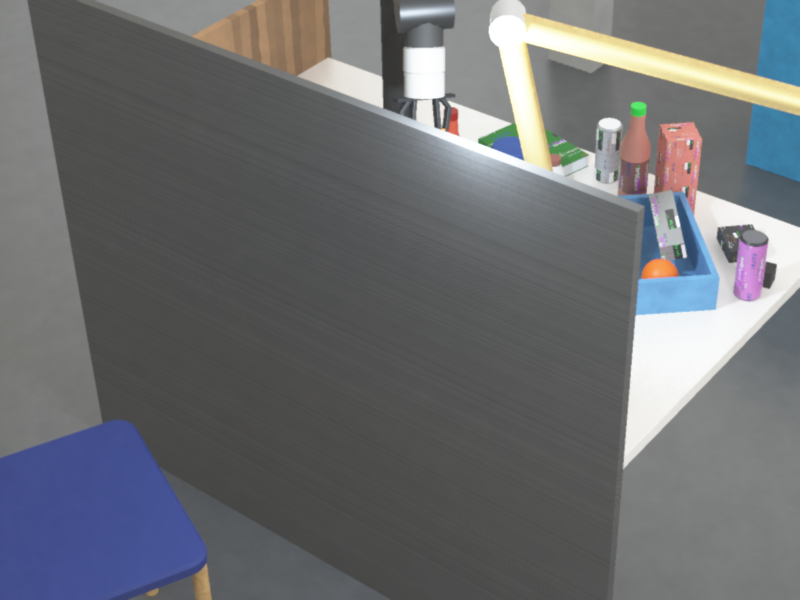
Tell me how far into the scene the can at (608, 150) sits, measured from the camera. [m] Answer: Approximately 3.32 m
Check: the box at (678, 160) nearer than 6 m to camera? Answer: Yes
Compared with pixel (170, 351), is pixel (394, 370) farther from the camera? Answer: No
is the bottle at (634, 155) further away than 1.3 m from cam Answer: Yes
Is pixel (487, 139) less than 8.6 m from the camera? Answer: Yes
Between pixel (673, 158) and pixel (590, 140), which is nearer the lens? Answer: Pixel (673, 158)
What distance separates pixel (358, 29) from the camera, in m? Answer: Approximately 5.37 m
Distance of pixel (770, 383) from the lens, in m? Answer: Approximately 3.82 m
